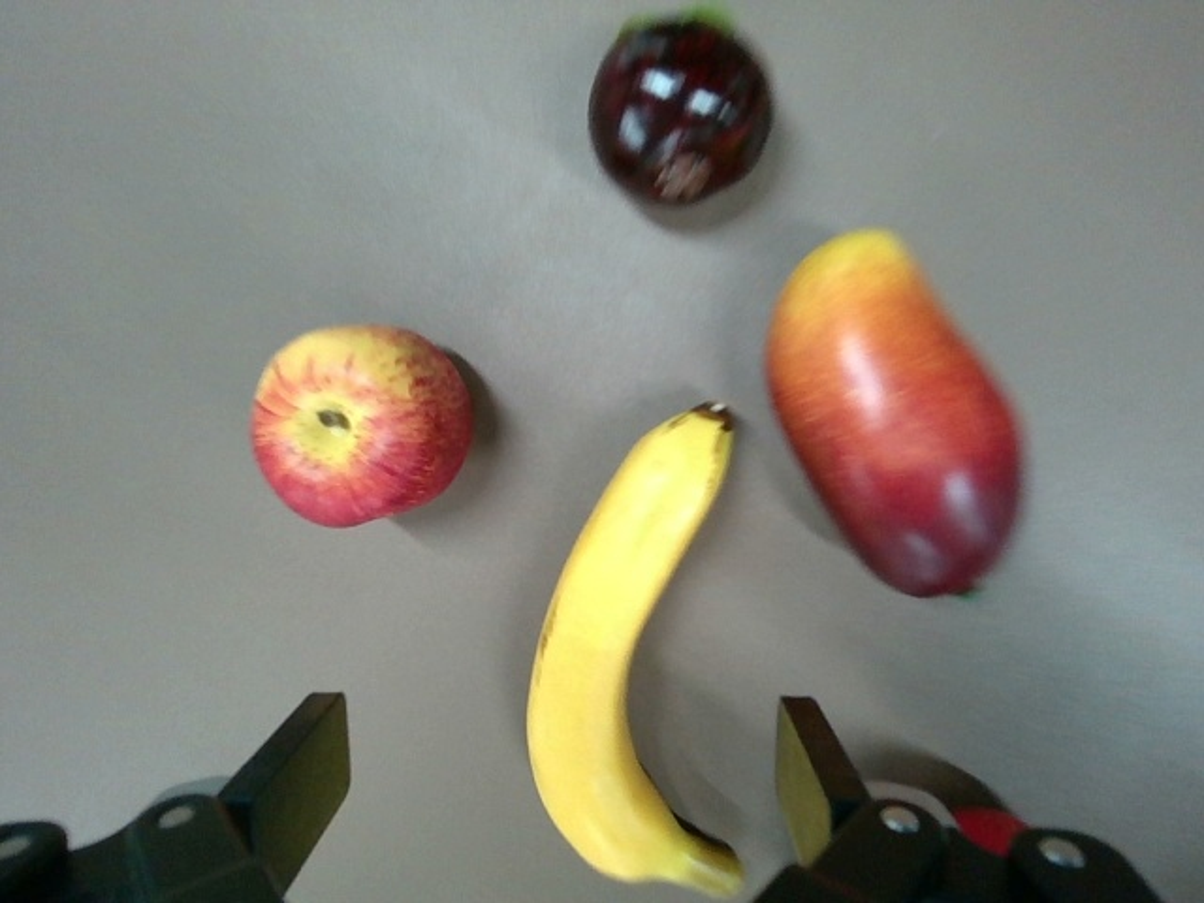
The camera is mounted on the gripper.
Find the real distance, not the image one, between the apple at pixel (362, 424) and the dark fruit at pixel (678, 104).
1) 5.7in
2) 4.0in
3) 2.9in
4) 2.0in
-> 1) 5.7in
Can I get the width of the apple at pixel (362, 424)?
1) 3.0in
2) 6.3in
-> 1) 3.0in
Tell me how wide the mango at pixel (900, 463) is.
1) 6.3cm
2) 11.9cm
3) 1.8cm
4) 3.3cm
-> 1) 6.3cm
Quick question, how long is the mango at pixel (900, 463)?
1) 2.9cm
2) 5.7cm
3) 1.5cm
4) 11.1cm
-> 4) 11.1cm
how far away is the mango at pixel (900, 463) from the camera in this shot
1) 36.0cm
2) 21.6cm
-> 2) 21.6cm
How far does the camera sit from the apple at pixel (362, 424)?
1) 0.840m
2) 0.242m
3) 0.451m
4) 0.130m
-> 2) 0.242m
